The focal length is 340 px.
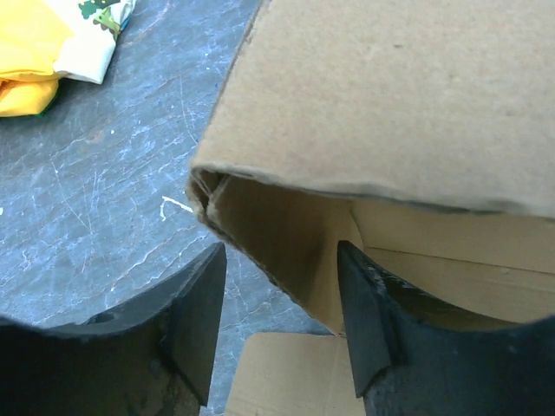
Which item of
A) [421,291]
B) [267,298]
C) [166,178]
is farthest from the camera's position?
[166,178]

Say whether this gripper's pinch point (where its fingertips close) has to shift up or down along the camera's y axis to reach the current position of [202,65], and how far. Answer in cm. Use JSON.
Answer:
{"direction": "up", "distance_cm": 17.5}

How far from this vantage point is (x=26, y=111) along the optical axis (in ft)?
1.17

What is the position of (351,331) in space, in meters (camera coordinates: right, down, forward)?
(0.025, 0.045, 0.121)

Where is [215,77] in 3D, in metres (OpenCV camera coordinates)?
(-0.071, -0.136, 0.354)

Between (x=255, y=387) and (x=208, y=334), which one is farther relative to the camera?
(x=255, y=387)

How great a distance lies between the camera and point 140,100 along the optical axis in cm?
37.2

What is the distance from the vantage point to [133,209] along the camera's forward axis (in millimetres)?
303

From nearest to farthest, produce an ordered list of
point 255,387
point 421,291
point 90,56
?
1. point 421,291
2. point 255,387
3. point 90,56

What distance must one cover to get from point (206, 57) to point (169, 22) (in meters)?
0.11

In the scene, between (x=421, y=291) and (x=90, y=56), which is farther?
(x=90, y=56)

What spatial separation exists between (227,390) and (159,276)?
0.332ft

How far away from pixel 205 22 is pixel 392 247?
35.1 centimetres

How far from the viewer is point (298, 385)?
0.20 metres

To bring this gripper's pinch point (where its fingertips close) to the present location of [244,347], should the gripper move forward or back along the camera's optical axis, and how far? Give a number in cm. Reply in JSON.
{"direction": "forward", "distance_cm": 7.1}

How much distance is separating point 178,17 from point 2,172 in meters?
0.28

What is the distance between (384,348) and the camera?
0.264ft

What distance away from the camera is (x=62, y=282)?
288 mm

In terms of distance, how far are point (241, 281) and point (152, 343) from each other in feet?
0.58

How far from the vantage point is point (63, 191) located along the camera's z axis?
340mm

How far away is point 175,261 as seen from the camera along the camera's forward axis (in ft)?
0.87

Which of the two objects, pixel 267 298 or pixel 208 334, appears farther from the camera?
pixel 267 298

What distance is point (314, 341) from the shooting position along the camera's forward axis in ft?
0.69

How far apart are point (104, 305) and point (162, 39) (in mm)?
323

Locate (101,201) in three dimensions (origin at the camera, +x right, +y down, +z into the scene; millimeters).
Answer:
(-172, -6, 318)

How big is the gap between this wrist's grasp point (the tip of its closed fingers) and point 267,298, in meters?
0.09

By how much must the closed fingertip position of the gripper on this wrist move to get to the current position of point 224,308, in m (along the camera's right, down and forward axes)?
(-0.039, 0.052, 0.089)
